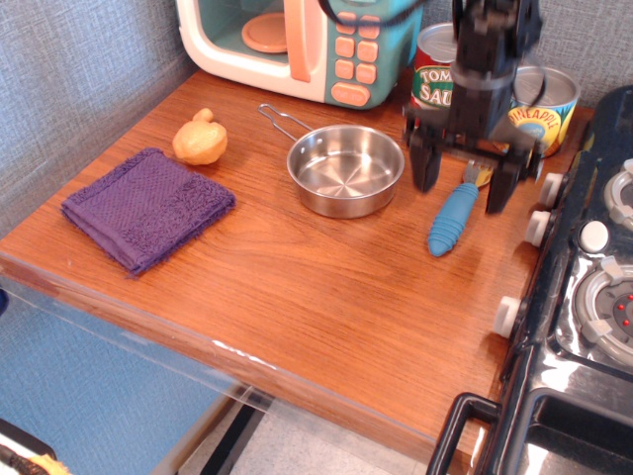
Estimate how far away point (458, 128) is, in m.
0.411
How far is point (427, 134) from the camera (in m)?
0.435
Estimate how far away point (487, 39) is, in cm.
35.8
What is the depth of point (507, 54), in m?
0.369
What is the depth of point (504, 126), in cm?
41.4
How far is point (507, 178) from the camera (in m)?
0.411
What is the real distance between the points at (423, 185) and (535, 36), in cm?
13.3
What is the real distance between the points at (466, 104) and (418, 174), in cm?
7.4
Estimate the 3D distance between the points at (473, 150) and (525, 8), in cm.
10.9
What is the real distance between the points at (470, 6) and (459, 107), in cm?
6.3
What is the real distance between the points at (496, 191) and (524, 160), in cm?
2.8
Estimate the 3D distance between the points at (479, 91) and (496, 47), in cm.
3.3
